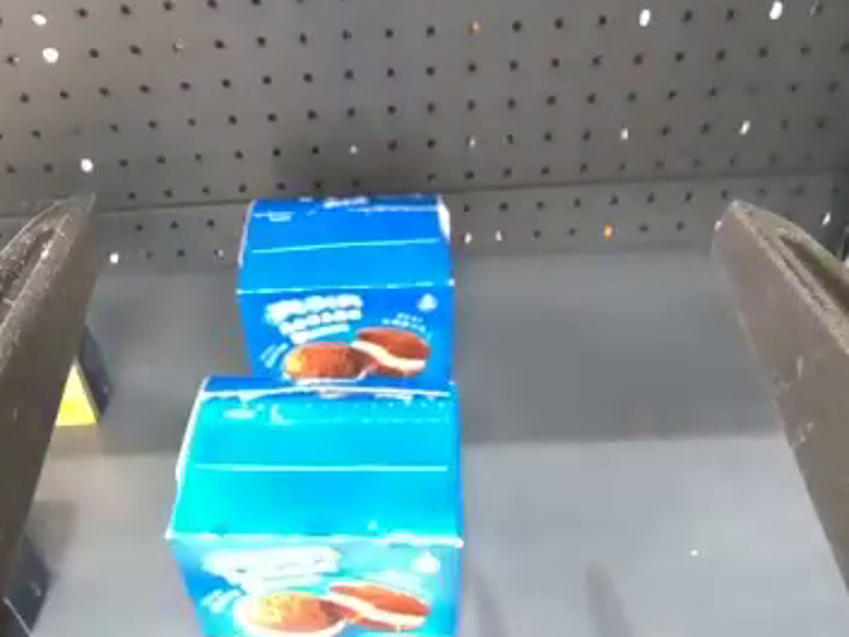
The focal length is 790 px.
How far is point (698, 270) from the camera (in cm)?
51.3
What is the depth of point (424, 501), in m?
0.30
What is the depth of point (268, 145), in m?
0.51
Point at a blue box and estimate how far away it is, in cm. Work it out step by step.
Location: (313, 532)
Endpoints: (174, 509), (460, 519)
Span in pixels = sqrt((460 - 174)^2 + (519 - 509)^2) = 286 px
True span ≈ 11.0 cm
Distance = focal length * true span / span in pixels = 790 * 11.0 / 286 = 30.4 cm
